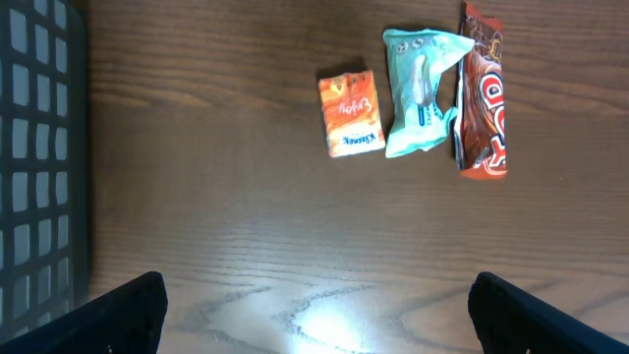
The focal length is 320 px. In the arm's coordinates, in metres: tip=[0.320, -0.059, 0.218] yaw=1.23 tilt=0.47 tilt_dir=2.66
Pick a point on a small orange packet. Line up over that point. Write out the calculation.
Small orange packet: at (348, 92)
Going straight down, the gripper lands at: (300, 212)
Gap right in the picture ~ 0.042 m
Gap up in the picture ~ 0.114 m
Picture right, in the arm's axes = (cos(yaw), sin(yaw)) = (cos(1.23), sin(1.23)) = (0.334, 0.942)
Picture up, in the arm's axes = (-sin(yaw), cos(yaw)) = (-0.942, 0.334)
Move = gap right * picture right + gap up * picture up = 0.042 * (0.334, 0.942) + 0.114 * (-0.942, 0.334) = (-0.093, 0.078) m
Goal = tip + move = (0.320, -0.059) + (-0.093, 0.078) = (0.227, 0.019) m
Distance to move = sqrt((-0.093)**2 + 0.078**2) = 0.121 m
Already lined up (within 0.02 m)? 0.121 >= 0.02, so no
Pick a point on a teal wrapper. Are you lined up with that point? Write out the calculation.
Teal wrapper: at (425, 50)
Going straight down, the gripper lands at: (300, 212)
Gap right in the picture ~ 0.108 m
Gap up in the picture ~ 0.150 m
Picture right, in the arm's axes = (cos(yaw), sin(yaw)) = (cos(1.23), sin(1.23)) = (0.334, 0.942)
Picture up, in the arm's axes = (-sin(yaw), cos(yaw)) = (-0.942, 0.334)
Move = gap right * picture right + gap up * picture up = 0.108 * (0.334, 0.942) + 0.150 * (-0.942, 0.334) = (-0.105, 0.152) m
Goal = tip + move = (0.320, -0.059) + (-0.105, 0.152) = (0.215, 0.093) m
Distance to move = sqrt((-0.105)**2 + 0.152**2) = 0.185 m
Lined up (within 0.02 m)? 0.185 >= 0.02, so no
